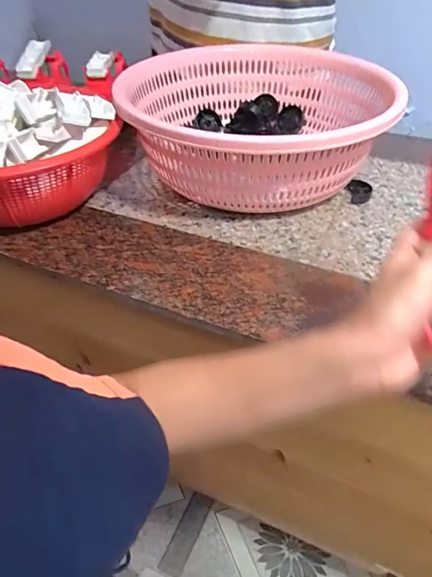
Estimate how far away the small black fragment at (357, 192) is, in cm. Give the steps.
Edge pixels: (345, 188), (372, 188)
Real size ≈ 3.9 cm
Apparent size = 372 - 345 = 27 px
Focal length ≈ 450 px
Distance = focal length · real size / apparent size = 450 · 3.9 / 27 = 65.0 cm
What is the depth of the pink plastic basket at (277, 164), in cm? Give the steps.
Edge pixels: (112, 101), (407, 101)
Real size ≈ 43.6 cm
Apparent size = 407 - 112 = 295 px
Distance = focal length · real size / apparent size = 450 · 43.6 / 295 = 66.5 cm
